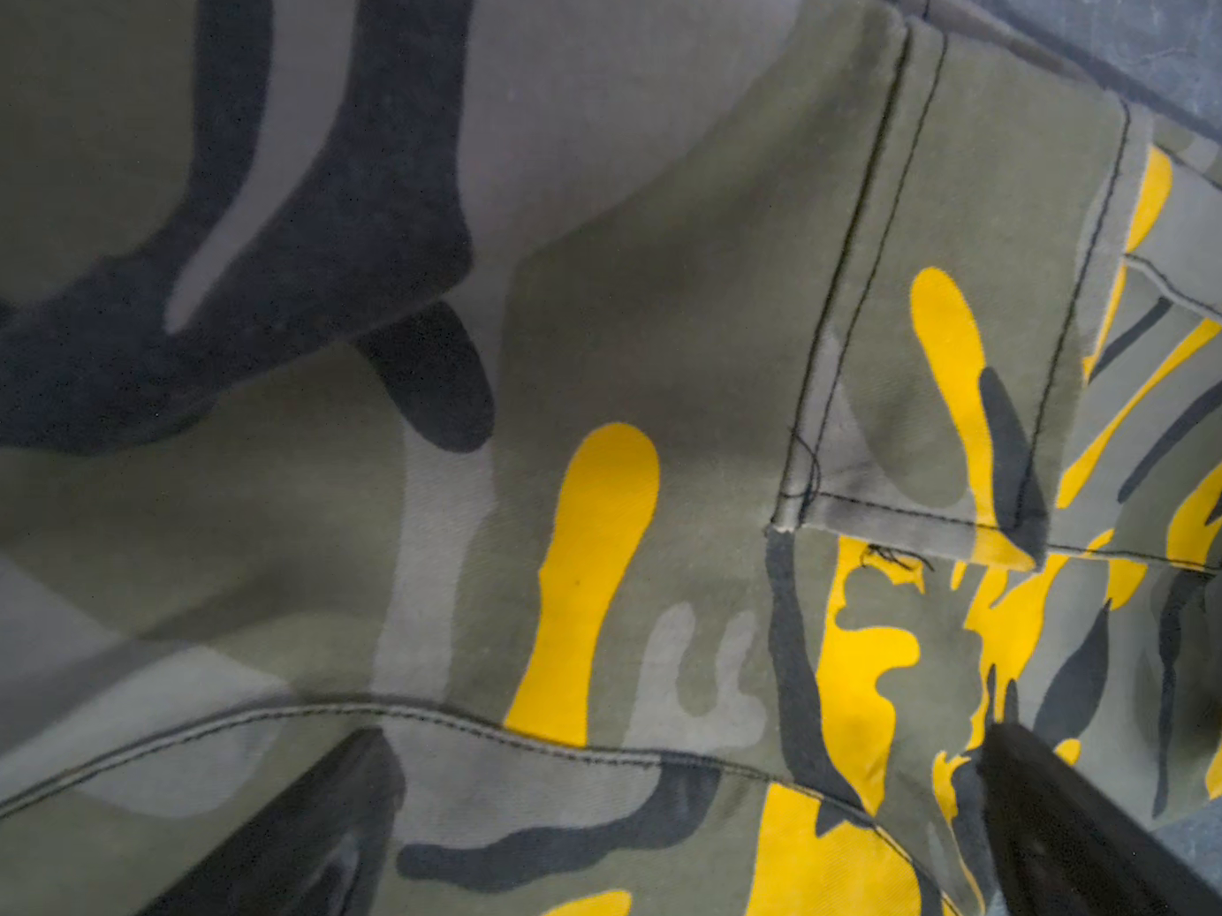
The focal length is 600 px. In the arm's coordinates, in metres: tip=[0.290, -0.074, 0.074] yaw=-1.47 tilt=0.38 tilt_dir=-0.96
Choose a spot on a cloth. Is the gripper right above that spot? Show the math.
Cloth: pixel (550, 381)
Spot straight below the gripper: (621, 662)
Offset right in the picture ≈ -0.010 m
Offset up in the picture ≈ 0.051 m
Picture right, in the arm's axes = (cos(yaw), sin(yaw)) = (cos(-1.47), sin(-1.47)) = (0.101, -0.995)
Picture up, in the arm's axes = (-sin(yaw), cos(yaw)) = (0.995, 0.101)
Move = offset right × picture right + offset up × picture up = -0.010 × (0.101, -0.995) + 0.051 × (0.995, 0.101) = (0.050, 0.015) m
New position = tip + move = (0.290, -0.074) + (0.050, 0.015) = (0.340, -0.059) m
Distance to move = √(0.050² + 0.015²) = 0.052 m
Lined up (within 0.02 m)? 0.052 ≥ 0.02, so no
